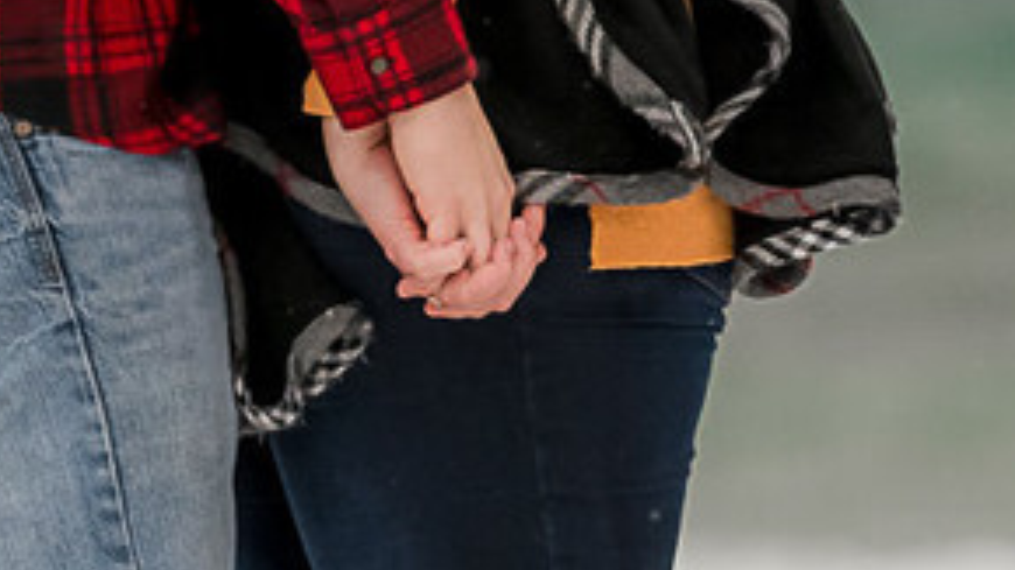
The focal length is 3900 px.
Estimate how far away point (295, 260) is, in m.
2.67
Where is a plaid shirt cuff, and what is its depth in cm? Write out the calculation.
Position in the image: (393, 57)
Endpoints: (320, 85), (463, 29)
Apparent size = √((463 − 320)² + (85 − 29)²) = 154 px
Actual size ≈ 9.8 cm
Distance = focal length × actual size / apparent size = 3900 × 9.8 / 154 = 248.2 cm
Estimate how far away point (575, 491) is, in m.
2.65
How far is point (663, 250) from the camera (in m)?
2.67
